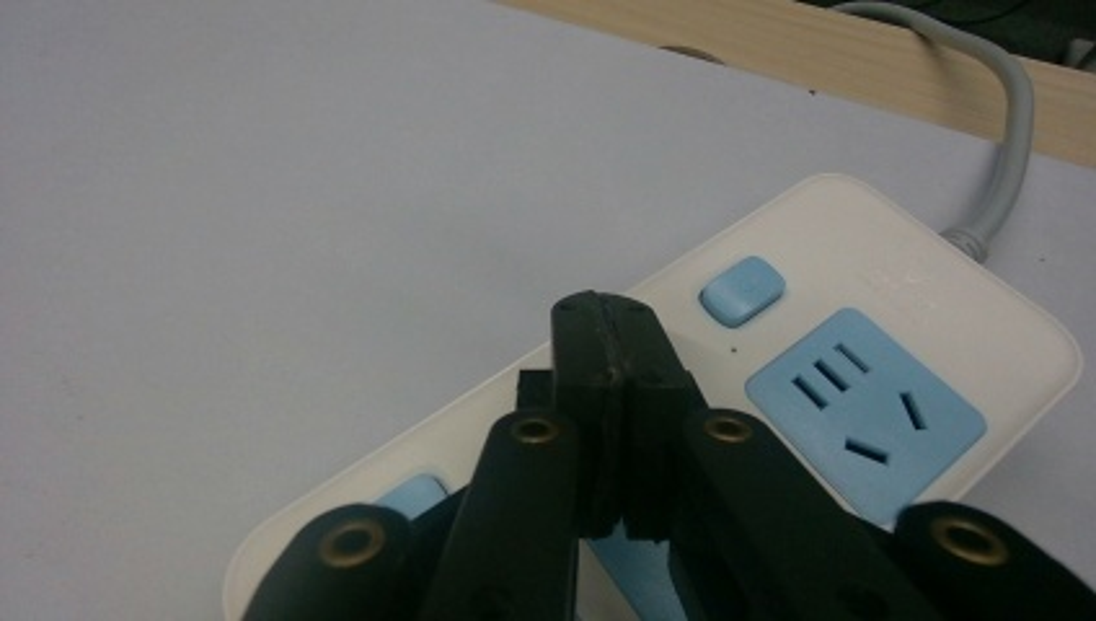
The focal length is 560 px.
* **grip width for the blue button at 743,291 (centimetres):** 1.1
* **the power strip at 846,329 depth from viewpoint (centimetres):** 11.8
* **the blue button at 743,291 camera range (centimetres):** 12.2
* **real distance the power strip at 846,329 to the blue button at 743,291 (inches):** 0.9
